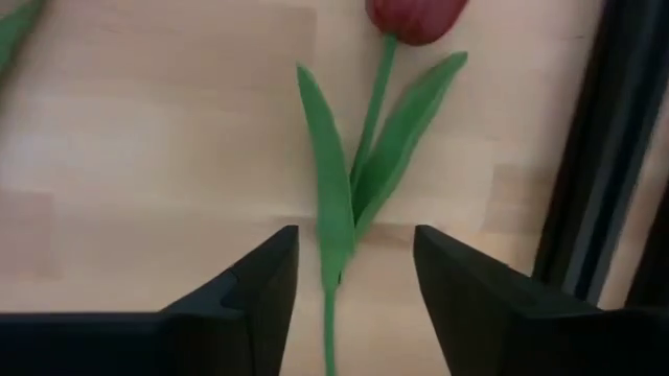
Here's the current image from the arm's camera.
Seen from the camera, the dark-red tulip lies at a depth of 0.132 metres.
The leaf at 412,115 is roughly 0.016 metres across.
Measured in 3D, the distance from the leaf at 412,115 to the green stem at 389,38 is 0.033 metres.
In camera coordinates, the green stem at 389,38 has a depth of 0.140 metres.
